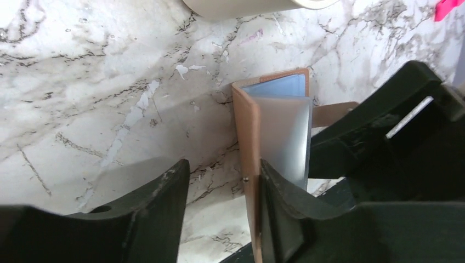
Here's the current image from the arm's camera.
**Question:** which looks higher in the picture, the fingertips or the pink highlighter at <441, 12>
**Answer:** The pink highlighter at <441, 12>.

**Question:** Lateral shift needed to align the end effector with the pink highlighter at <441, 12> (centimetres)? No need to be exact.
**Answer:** Right: 33 centimeters.

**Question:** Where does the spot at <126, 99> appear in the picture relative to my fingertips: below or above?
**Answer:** Above.

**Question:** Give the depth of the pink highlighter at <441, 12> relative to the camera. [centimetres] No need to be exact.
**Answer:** About 37 centimeters.

